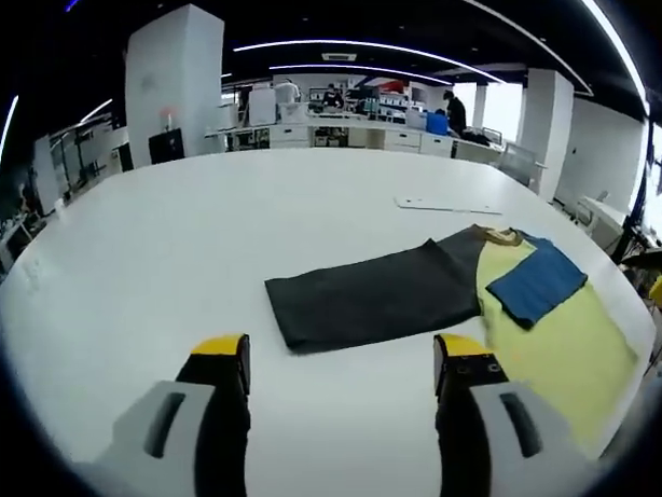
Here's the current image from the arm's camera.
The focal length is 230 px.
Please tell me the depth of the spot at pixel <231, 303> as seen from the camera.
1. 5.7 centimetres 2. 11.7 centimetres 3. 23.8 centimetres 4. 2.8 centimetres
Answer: 3.
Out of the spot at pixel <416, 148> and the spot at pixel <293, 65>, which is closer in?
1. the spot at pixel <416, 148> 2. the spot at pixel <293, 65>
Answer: 1.
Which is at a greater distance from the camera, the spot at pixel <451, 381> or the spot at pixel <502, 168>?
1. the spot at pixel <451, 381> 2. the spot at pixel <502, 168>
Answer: 2.
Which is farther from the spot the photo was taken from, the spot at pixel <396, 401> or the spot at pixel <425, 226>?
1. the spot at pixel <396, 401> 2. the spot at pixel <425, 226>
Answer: 2.
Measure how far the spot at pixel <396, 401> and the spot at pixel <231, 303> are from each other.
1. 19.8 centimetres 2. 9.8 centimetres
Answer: 1.
